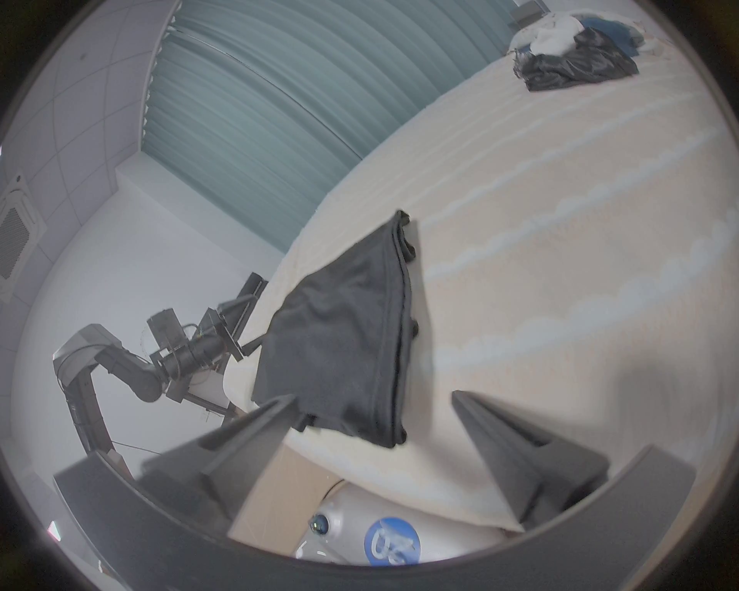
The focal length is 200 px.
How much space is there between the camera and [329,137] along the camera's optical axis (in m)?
1.321

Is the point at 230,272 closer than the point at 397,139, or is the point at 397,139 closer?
the point at 397,139

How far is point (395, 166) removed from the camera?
441 mm

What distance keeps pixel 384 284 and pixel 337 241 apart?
0.294 metres

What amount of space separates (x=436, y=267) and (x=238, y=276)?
2.796 meters

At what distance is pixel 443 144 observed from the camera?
0.306 metres

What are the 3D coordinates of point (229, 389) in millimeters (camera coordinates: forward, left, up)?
(490, 416, -281)

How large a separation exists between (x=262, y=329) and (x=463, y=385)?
1.809 ft

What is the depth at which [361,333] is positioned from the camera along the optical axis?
16.2 centimetres

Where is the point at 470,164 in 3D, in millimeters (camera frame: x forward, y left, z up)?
(204, -125, 163)

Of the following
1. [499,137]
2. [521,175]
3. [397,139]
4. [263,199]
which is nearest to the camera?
[521,175]

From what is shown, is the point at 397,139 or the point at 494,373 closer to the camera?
the point at 494,373

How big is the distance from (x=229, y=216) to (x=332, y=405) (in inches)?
110.54

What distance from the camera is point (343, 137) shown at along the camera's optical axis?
1315 mm

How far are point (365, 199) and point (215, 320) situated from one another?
410 millimetres

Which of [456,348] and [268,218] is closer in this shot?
[456,348]

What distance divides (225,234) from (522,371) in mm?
2732

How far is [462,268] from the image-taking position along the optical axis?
5.43 inches

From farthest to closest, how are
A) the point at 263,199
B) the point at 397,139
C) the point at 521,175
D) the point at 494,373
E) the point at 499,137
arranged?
1. the point at 263,199
2. the point at 397,139
3. the point at 499,137
4. the point at 521,175
5. the point at 494,373

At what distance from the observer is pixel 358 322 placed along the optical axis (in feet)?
0.561

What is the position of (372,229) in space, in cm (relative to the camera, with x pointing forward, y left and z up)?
(31.2, -0.6, 10.7)

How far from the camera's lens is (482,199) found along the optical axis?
15.9 cm

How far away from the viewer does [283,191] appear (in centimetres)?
176.9
